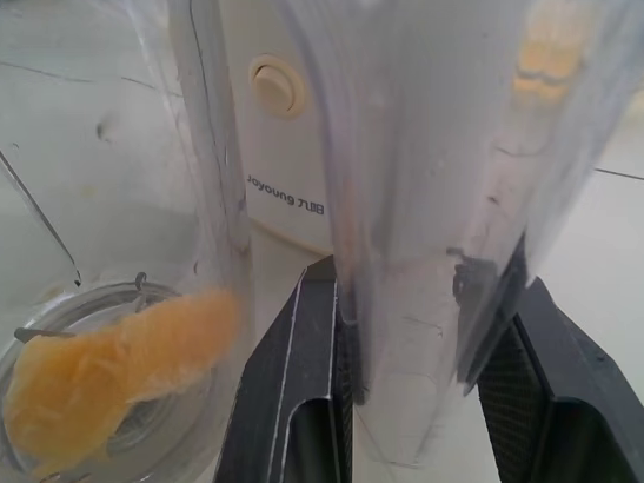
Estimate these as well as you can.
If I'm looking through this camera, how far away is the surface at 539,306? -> 70mm
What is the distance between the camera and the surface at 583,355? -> 63mm
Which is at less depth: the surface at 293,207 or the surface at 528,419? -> the surface at 528,419
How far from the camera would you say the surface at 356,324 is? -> 74mm
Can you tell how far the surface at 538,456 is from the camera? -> 62mm
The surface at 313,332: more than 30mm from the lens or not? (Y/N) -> Y
